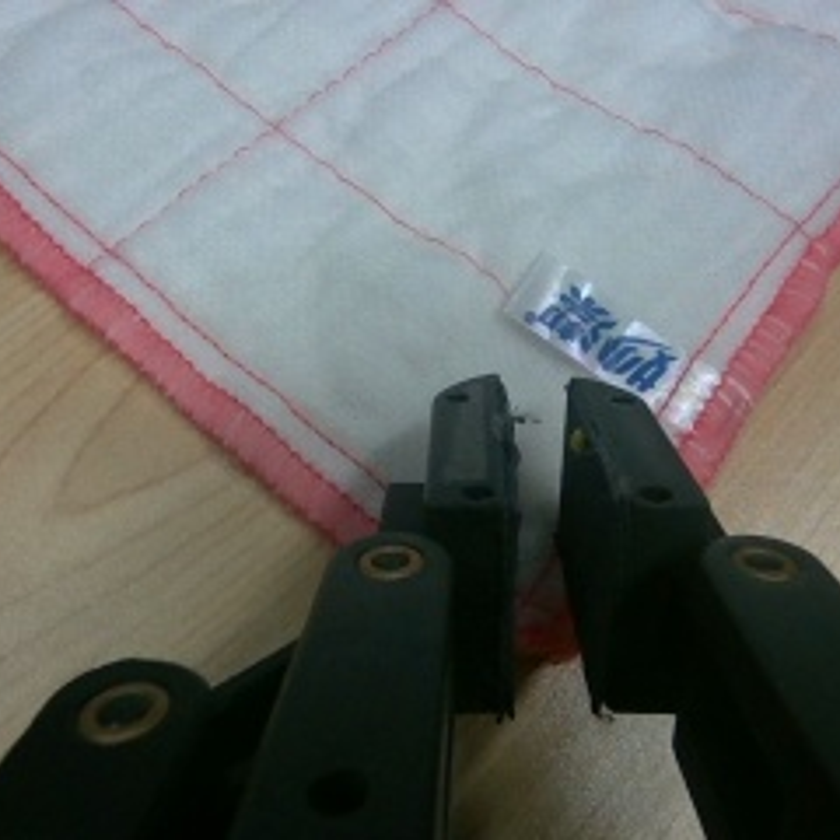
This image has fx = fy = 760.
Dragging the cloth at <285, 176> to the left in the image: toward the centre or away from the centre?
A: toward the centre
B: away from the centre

B: away from the centre

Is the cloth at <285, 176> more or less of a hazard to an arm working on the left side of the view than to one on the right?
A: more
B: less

A: more

